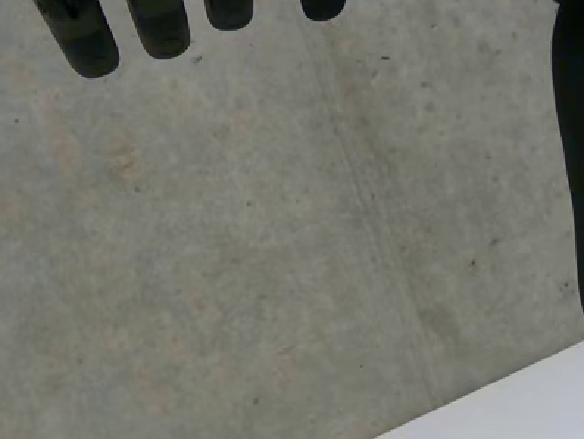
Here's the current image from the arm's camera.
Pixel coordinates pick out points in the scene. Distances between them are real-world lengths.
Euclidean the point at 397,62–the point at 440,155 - 12.4 centimeters
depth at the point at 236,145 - 67.4 centimeters
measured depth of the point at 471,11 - 71.1 centimeters
